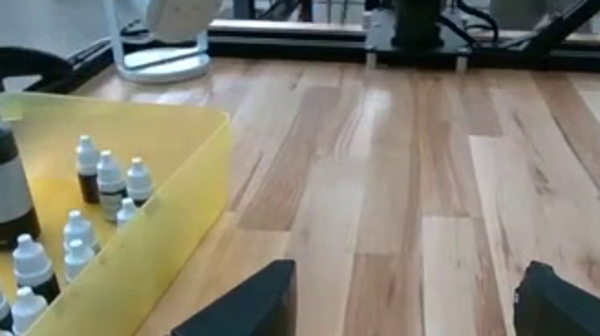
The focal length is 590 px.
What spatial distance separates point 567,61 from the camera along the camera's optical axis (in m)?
0.700

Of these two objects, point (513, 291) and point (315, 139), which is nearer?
point (513, 291)

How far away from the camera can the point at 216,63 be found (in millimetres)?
753

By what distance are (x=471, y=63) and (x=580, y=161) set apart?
273 mm

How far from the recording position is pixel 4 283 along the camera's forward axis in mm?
362

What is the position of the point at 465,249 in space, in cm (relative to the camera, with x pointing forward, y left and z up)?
(37.1, -10.7, -5.2)

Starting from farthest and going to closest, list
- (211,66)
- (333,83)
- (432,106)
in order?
1. (211,66)
2. (333,83)
3. (432,106)

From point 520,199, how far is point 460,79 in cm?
28.8

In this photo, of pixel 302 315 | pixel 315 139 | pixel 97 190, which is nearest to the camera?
pixel 302 315

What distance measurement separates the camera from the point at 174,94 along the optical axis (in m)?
0.661

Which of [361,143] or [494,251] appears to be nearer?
[494,251]

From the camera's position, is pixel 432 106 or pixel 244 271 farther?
pixel 432 106

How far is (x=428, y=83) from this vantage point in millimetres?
670

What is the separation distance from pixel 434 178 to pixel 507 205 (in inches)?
2.63

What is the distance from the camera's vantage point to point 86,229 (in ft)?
1.114

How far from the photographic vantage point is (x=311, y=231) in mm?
398

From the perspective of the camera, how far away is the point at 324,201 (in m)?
0.435

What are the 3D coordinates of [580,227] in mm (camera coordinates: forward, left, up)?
(386, -192, -41)

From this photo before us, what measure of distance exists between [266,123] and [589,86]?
14.64 inches

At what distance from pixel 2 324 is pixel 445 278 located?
235 mm

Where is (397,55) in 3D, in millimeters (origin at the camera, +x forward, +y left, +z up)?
(722, -121, 137)

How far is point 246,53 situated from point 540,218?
1.574 feet

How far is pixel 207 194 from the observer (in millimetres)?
399
